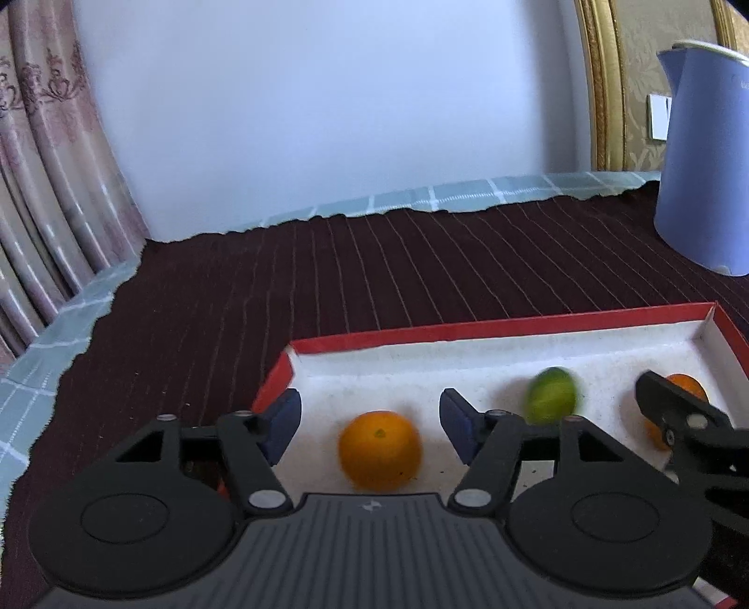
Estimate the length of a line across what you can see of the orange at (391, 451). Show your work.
Actual size ≈ 4.1 cm
Edges: (338, 451), (422, 451)
Apparent size = 422 - 338 = 84 px
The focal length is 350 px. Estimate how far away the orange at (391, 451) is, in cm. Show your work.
Distance from the camera = focal length * actual size / apparent size = 350 * 4.1 / 84 = 17.1 cm
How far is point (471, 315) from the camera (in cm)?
25.8
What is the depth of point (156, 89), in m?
0.622
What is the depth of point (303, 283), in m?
0.344
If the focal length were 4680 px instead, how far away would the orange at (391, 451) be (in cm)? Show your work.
Distance from the camera = focal length * actual size / apparent size = 4680 * 4.1 / 84 = 228.4 cm
